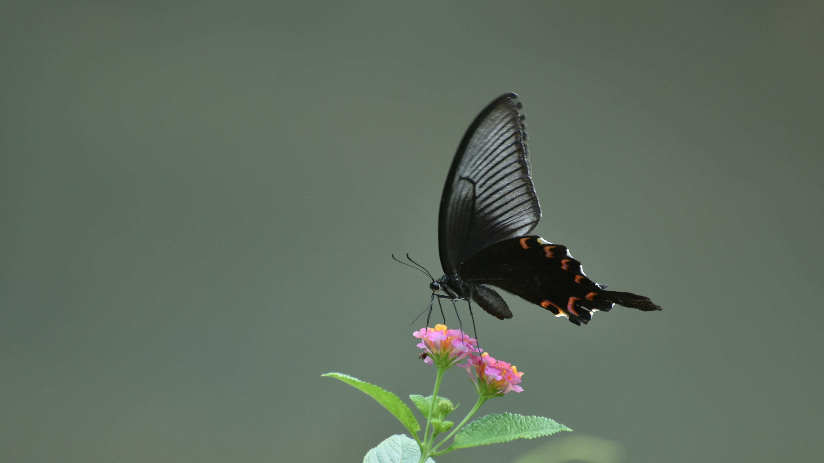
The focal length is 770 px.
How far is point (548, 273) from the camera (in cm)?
28.0
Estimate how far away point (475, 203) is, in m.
0.278
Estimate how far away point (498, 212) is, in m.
0.281
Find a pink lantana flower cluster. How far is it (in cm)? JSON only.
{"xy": [492, 375], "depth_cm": 21.0}
